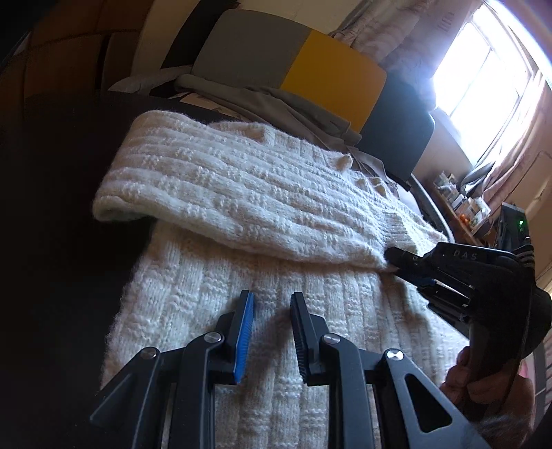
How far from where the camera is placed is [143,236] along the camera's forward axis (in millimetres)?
124

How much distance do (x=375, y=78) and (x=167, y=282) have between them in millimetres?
990

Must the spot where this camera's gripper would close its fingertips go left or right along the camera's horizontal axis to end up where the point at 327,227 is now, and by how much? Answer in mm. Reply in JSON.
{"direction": "right", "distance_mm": 44}

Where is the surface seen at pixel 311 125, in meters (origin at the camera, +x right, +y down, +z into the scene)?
(0.137, -0.381, 0.622)

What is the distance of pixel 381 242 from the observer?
0.191 meters

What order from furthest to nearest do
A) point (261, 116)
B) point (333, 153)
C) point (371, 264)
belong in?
point (261, 116)
point (333, 153)
point (371, 264)

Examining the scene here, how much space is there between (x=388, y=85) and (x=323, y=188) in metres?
0.882

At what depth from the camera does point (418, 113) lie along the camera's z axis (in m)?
0.677

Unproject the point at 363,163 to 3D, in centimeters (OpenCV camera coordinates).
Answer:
(31.5, -26.0, 63.2)

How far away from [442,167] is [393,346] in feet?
5.004

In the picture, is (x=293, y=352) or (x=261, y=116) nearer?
(x=293, y=352)

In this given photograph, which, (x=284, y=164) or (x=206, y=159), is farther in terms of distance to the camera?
(x=284, y=164)

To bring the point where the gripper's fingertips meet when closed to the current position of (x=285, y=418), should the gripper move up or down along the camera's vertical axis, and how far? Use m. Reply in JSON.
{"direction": "down", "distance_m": 0.056}

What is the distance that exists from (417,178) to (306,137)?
41.01 inches

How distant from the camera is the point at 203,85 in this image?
528mm

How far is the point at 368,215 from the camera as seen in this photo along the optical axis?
20.1cm

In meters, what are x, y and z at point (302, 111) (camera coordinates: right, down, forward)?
(0.111, -0.447, 0.632)

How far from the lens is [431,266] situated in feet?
0.458

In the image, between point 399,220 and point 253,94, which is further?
point 253,94

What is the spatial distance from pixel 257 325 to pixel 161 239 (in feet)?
0.245

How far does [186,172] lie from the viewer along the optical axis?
0.128 meters

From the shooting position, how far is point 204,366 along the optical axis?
0.197 ft

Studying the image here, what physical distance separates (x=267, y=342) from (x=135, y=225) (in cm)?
11.5

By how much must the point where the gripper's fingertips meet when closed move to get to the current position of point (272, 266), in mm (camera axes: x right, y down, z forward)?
(2, -18, 6)

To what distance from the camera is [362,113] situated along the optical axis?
0.692 meters

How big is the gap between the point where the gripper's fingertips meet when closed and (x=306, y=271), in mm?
32

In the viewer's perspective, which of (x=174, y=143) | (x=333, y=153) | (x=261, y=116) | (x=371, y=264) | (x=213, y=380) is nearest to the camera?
(x=213, y=380)
